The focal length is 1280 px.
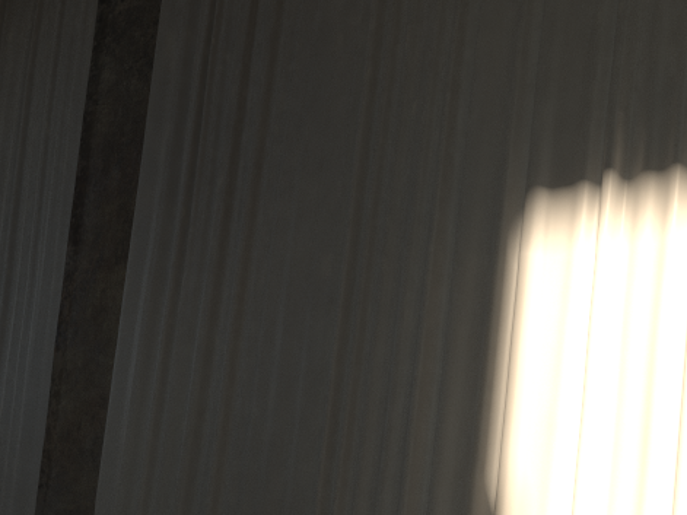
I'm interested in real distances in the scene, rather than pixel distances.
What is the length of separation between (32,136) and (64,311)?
190cm

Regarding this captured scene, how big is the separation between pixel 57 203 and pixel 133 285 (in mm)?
1607

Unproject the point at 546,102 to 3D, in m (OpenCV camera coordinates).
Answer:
(1.34, -0.99, 8.99)

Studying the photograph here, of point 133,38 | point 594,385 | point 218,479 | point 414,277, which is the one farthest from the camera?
point 133,38

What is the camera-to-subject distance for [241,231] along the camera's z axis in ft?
34.7

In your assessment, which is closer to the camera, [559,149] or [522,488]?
[522,488]

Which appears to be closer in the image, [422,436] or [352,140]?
[422,436]

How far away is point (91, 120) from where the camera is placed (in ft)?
41.9

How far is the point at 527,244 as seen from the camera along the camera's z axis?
28.6ft

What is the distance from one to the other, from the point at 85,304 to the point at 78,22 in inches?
111

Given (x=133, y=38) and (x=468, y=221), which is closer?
(x=468, y=221)

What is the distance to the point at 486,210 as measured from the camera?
9.11 metres

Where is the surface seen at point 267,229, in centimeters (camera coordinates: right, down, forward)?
(-61, -21, 1049)

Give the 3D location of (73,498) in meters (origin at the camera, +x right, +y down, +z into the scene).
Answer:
(-2.45, 2.14, 11.41)

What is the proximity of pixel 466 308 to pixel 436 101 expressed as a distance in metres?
1.64

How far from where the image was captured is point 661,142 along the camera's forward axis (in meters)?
8.37

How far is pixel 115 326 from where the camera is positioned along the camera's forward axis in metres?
11.7

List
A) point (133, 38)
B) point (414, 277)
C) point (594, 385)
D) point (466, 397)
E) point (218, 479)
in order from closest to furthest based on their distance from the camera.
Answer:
point (594, 385) → point (466, 397) → point (414, 277) → point (218, 479) → point (133, 38)

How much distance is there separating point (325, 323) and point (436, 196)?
4.15 feet

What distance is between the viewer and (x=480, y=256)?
901 centimetres

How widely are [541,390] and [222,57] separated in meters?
4.58

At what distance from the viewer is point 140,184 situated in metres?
11.7

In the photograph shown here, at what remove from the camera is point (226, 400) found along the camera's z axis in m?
10.2
